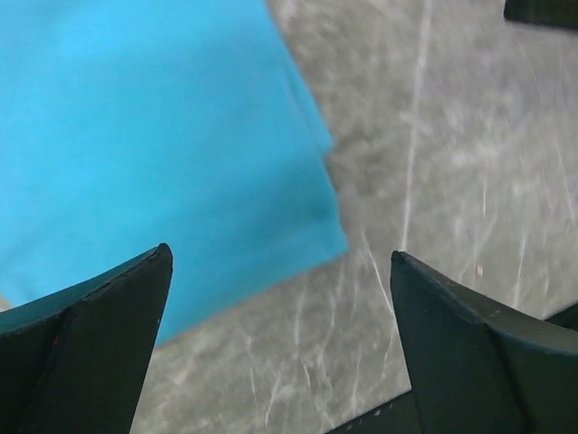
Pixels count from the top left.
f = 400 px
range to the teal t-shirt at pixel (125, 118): 23 centimetres.
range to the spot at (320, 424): 31 centimetres.
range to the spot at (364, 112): 29 centimetres.
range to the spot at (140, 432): 27 centimetres.
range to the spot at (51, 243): 22 centimetres.
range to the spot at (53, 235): 22 centimetres.
